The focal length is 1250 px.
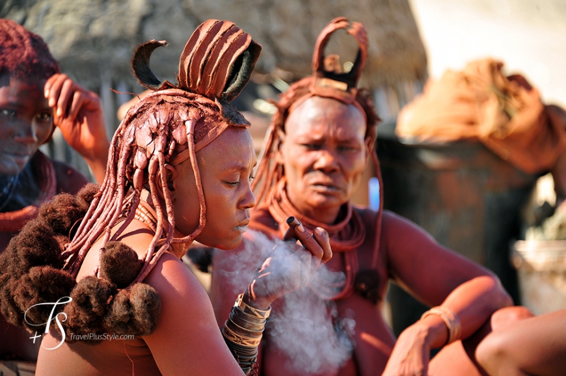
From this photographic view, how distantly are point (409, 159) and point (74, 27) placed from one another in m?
3.49

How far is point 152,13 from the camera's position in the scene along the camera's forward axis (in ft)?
31.8

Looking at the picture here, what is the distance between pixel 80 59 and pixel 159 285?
628 cm

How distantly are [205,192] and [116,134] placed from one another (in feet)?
1.16

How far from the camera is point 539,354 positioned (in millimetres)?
4730

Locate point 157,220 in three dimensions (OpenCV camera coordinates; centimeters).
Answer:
(-37, 10, 371)

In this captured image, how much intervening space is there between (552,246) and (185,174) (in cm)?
756

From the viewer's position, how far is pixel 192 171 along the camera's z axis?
3.71m

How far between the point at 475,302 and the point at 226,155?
6.96ft

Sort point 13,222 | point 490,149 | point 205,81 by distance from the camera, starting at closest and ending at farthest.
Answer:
point 205,81 → point 13,222 → point 490,149

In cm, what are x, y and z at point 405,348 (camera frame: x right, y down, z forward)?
(50, 65, 504)

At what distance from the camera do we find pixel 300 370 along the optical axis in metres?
5.34

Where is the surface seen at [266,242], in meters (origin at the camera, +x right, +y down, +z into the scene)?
(-0.08, 0.25, 5.82)

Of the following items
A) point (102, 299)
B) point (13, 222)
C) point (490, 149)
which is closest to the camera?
point (102, 299)

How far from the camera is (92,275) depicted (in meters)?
3.40

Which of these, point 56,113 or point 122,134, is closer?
point 122,134

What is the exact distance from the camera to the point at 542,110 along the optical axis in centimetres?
1076

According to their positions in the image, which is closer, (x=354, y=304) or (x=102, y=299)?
(x=102, y=299)

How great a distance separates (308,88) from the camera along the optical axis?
634cm

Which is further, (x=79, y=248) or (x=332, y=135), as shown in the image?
(x=332, y=135)

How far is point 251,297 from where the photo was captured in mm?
3969

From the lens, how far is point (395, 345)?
5266 mm

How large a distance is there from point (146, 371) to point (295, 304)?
2.07 m
